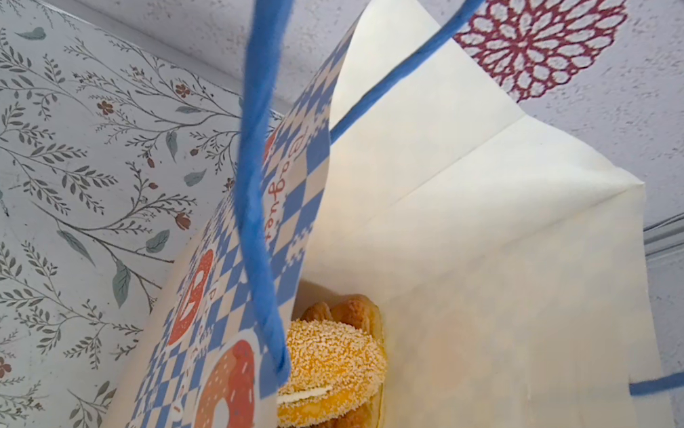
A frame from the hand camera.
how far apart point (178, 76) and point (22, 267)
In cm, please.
About 26 centimetres
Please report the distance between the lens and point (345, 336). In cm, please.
About 28 centimetres
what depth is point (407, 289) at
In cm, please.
About 35 centimetres
